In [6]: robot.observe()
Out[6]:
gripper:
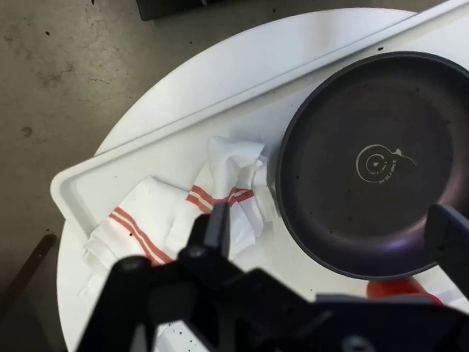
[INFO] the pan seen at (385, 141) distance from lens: 19.7 inches.
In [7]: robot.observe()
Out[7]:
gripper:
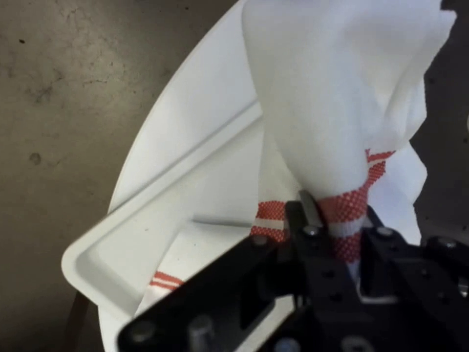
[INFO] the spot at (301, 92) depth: 4.9 inches.
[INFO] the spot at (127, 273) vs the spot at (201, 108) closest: The spot at (201, 108).
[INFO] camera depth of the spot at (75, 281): 14.5 inches.
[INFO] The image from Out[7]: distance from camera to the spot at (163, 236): 14.7 inches.
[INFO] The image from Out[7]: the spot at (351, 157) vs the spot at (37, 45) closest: The spot at (351, 157).
